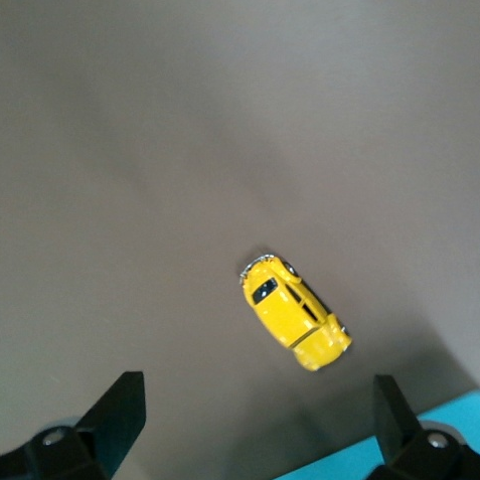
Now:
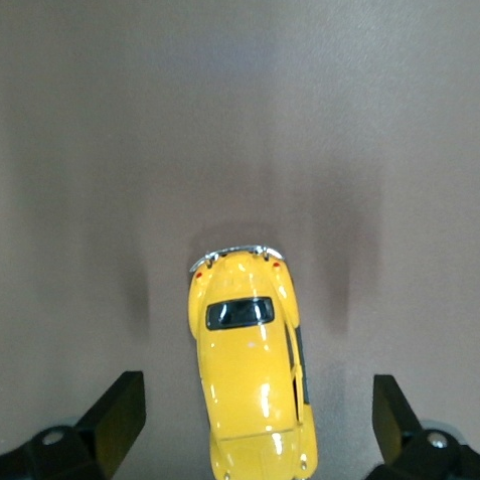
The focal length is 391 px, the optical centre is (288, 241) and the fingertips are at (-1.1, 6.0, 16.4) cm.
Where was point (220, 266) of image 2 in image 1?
[250, 275]
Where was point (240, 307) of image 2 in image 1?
[263, 288]
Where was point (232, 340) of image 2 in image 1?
[268, 303]
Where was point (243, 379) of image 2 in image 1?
[283, 317]
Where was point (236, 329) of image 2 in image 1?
[267, 298]
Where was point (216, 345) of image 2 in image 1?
[264, 309]
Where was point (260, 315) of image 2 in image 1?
[273, 287]
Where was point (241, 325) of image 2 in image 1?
[268, 295]
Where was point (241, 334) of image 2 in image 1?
[270, 299]
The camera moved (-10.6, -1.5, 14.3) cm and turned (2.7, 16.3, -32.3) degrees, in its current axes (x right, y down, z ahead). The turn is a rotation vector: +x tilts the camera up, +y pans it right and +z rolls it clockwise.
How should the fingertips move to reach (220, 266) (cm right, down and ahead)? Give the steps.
Match in image 1: (250, 275)
Lens distortion: small
Without the rotation = (250, 275) rotated by (-2.7, -16.3, 32.3) degrees = (118, 236)
Parallax in x = 118 - 220 = -102 px
Pixels from centre = 118 - 288 = -170 px
Depth = (focal length * move right - pixels from centre * move ahead) / parallax = (391 * (-10.6) - (-170) * 14.3) / (-102) = (-4144.6 - (-2431)) / (-102) = -1713.6 / (-102) = 16.8 cm
Right of the camera = (x - centre x) * depth / focal length = (220 - 288) * 16.8 / 391 = -2.9 cm
Down from the camera = (y - centre y) * depth / focal length = (266 - 241) * 16.8 / 391 = 1.1 cm
From the fingertips = (right, down, depth) - fingertips = (-2.9, 1.1, 16.8) - (-1.1, 6.0, 16.4) = (-1.8, -4.9, 0.4) cm
Between the fingers? no
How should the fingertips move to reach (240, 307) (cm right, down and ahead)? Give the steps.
Match in image 1: (263, 288)
Lens distortion: small
Without the rotation = (263, 288) rotated by (-2.7, -16.3, 32.3) degrees = (123, 255)
Parallax in x = 123 - 240 = -117 px
Pixels from centre = 123 - 288 = -165 px
Depth = (focal length * move right - pixels from centre * move ahead) / parallax = (391 * (-10.6) - (-165) * 14.3) / (-117) = (-4144.6 - (-2359.5)) / (-117) = -1785.1 / (-117) = 15.3 cm
Right of the camera = (x - centre x) * depth / focal length = (240 - 288) * 15.3 / 391 = -1.9 cm
Down from the camera = (y - centre y) * depth / focal length = (307 - 241) * 15.3 / 391 = 2.6 cm
From the fingertips = (right, down, depth) - fingertips = (-1.9, 2.6, 15.3) - (-1.1, 6.0, 16.4) = (-0.8, -3.4, -1.1) cm
Between the fingers? no
